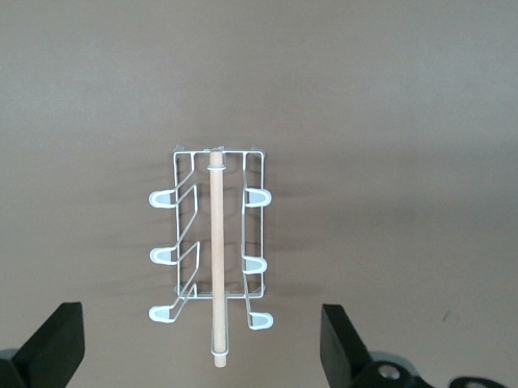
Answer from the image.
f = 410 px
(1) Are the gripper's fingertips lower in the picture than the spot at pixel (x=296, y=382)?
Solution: no
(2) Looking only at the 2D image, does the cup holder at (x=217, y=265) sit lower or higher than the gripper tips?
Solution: higher
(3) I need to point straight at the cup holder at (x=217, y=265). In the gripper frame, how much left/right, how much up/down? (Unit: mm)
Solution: 1 mm left; 62 mm down
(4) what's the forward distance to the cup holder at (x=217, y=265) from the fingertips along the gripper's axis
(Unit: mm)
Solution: approx. 279 mm
